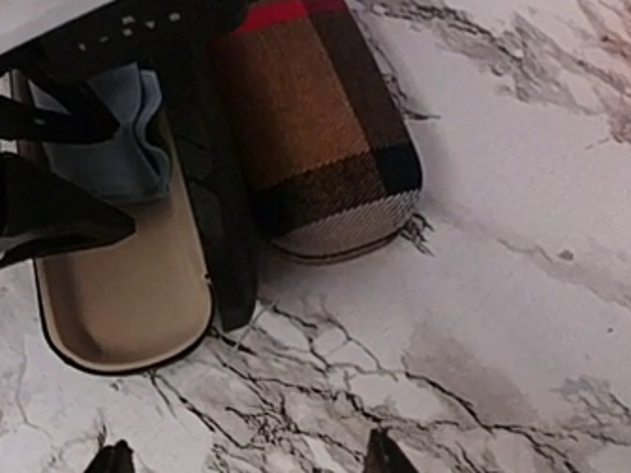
Question: Looking at this photo, would you say the spot at pixel (539, 381) is nearer to the camera than the spot at pixel (34, 194)? Format: JSON
Answer: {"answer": false}

Question: Any idea how far the spot at pixel (34, 194) is from the spot at pixel (539, 381) in cm? Format: JSON
Answer: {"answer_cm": 18.0}

Question: please estimate depth for the spot at pixel (320, 406)
Measure in cm. Format: JSON
Answer: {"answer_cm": 22.2}

Question: Can you tell how far the spot at pixel (417, 53) is from the camera in cm? Format: JSON
Answer: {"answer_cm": 27.2}

Question: Is the spot at pixel (410, 248) less than 40 cm from the camera? Format: JSON
Answer: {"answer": true}

